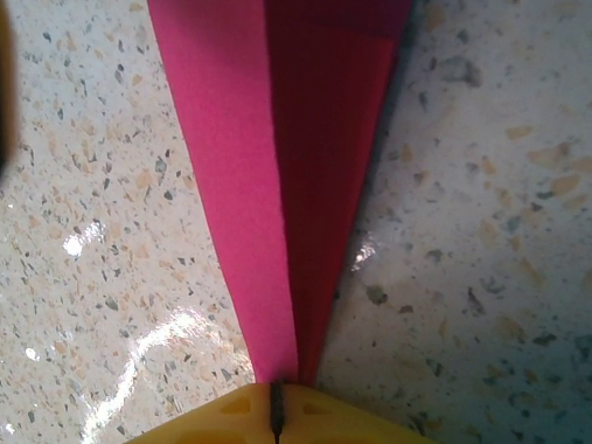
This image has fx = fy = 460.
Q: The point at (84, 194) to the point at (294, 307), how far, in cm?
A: Around 6.3 centimeters.
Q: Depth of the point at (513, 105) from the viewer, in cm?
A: Approximately 6.3 centimeters.
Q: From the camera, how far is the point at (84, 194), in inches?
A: About 4.3 inches from the camera.
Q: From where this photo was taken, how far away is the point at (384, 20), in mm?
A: The depth is 63 millimeters.
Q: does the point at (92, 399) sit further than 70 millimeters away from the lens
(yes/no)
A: yes
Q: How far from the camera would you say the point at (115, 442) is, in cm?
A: I'd estimate 12.8 centimeters.
